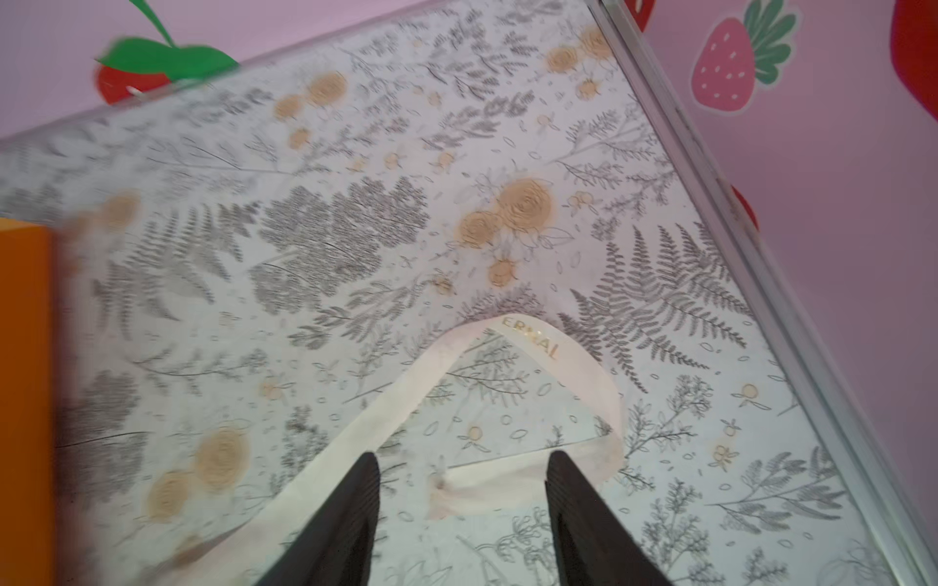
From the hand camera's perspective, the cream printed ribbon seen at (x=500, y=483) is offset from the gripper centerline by 111 mm down.
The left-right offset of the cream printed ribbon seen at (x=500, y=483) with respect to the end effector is 25 mm to the right.
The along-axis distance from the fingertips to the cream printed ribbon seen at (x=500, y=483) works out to 72 mm.
